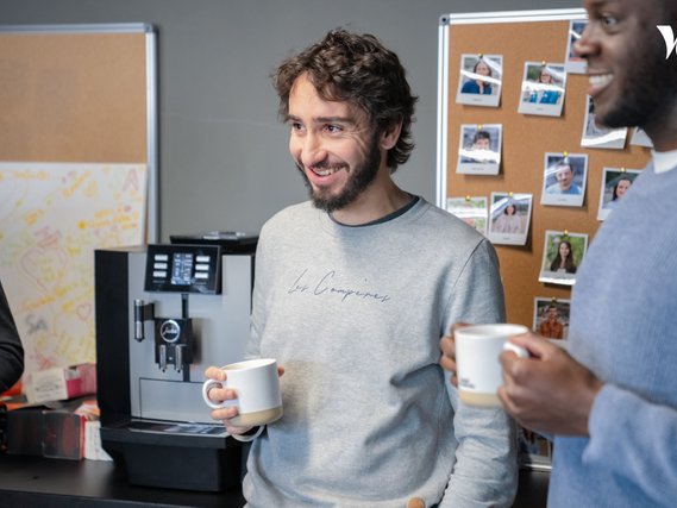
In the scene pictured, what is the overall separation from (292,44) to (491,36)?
0.59 meters

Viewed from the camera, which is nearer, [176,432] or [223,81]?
[176,432]

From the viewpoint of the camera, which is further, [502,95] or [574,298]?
[502,95]

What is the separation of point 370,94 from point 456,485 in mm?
723

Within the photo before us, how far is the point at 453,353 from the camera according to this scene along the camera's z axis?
1130 millimetres

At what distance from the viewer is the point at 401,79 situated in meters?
1.81

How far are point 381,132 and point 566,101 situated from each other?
80 cm

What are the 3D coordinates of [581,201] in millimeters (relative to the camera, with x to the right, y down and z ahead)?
(623, -134, 2338)

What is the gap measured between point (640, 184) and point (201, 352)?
1231 mm

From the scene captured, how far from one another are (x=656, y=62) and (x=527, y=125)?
1.41 meters

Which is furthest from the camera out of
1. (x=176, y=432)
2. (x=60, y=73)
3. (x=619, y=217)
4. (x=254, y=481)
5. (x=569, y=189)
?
(x=60, y=73)

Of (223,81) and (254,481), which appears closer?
(254,481)

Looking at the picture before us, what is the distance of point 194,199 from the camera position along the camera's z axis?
2746mm

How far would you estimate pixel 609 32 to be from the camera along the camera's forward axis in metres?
1.00

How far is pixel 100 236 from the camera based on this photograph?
2760 millimetres

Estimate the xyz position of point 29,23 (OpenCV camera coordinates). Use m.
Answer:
(-0.96, -0.72, 2.83)

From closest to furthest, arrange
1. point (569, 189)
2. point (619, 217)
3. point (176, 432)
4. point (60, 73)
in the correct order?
1. point (619, 217)
2. point (176, 432)
3. point (569, 189)
4. point (60, 73)

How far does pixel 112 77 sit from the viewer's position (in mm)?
2764

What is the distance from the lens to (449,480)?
1.60 m

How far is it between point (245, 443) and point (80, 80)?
135 centimetres

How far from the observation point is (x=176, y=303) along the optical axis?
2.06 metres

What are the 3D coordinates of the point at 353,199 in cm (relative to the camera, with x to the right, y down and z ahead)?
(3, -10, 168)

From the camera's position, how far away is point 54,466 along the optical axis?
217cm
